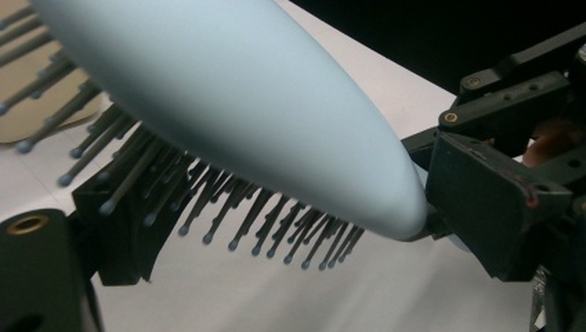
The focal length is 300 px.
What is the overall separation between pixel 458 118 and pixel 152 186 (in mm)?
123

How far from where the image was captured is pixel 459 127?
0.128 metres

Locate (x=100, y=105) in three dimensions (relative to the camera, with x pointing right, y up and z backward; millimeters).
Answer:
(-151, 47, -235)

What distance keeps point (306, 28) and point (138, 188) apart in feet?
1.422

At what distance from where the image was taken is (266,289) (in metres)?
0.175

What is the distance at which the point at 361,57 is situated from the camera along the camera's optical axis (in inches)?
16.96

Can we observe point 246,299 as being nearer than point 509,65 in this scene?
No

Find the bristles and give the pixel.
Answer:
(216, 220)

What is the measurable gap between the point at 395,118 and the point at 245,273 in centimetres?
25.5

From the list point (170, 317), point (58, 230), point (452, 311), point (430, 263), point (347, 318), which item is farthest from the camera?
point (430, 263)

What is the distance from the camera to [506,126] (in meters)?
0.125

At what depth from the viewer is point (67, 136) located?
8.32 inches

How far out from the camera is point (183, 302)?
15.9 centimetres

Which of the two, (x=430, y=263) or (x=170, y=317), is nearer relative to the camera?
(x=170, y=317)

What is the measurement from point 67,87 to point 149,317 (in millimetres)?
152

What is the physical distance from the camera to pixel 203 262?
176mm

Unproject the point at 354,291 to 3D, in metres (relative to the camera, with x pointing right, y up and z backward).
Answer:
(0.040, -0.079, -0.189)

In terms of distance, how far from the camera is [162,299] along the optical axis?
157mm
